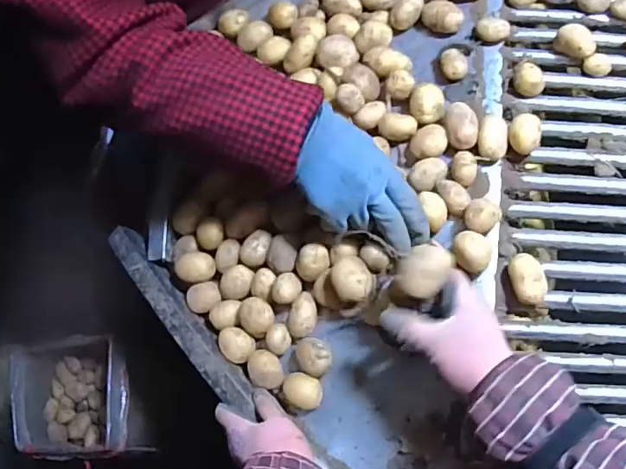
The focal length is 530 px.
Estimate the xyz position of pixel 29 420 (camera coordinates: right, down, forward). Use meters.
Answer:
(-0.564, 0.341, 0.879)

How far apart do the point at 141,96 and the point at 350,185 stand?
0.207 m

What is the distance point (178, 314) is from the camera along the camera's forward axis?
572mm

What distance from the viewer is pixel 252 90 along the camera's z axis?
455 mm

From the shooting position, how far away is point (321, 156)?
1.576ft

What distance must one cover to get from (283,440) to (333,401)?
0.093m

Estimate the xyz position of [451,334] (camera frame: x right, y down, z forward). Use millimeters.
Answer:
(109, 80, 408)

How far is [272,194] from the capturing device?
1.979 feet

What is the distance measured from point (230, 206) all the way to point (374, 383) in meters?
0.255

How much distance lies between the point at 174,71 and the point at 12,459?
68.06 inches

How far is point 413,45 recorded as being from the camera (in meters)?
0.603

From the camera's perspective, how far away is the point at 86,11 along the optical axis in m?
0.410

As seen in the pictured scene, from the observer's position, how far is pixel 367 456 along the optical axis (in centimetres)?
51.5

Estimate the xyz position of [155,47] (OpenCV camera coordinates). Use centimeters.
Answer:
(-14.4, -16.3, 43.8)

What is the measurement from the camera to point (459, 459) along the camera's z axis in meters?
0.475

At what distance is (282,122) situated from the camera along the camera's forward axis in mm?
454

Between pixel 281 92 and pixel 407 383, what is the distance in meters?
0.304
